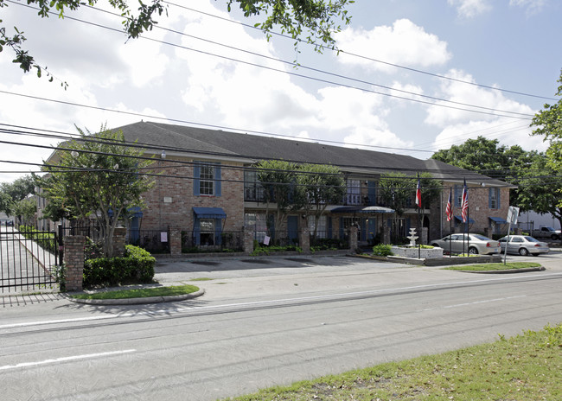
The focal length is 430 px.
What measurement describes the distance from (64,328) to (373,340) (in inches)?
234

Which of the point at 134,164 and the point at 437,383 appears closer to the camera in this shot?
the point at 437,383

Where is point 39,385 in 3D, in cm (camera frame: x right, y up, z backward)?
(-301, -230, -540)

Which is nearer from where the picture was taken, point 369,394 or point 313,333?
point 369,394

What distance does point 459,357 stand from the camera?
609 centimetres

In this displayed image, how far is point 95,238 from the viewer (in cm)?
1895

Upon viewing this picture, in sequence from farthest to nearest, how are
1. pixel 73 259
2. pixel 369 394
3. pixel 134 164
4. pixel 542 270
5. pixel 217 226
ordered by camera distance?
pixel 217 226, pixel 542 270, pixel 134 164, pixel 73 259, pixel 369 394

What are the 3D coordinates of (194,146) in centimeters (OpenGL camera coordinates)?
(-507, 319, -2553)

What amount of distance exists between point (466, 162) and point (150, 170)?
43.9 m

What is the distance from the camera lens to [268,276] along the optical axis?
18.0 metres

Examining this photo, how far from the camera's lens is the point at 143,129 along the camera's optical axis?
2689 cm

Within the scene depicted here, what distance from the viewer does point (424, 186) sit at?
33.9 metres

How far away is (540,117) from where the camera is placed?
1381 centimetres

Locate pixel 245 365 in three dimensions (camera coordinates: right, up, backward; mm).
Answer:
(-514, -2358, -6199)

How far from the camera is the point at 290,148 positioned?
115 ft

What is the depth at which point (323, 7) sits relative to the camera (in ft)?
24.3

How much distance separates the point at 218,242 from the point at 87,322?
56.6 ft

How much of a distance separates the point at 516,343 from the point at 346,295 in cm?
696

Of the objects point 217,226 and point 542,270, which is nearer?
point 542,270

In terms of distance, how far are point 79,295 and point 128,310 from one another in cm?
221

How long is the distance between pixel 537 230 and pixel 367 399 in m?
60.9

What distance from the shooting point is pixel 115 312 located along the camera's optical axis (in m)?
10.4

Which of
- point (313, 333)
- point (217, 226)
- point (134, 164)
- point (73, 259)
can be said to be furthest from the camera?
point (217, 226)
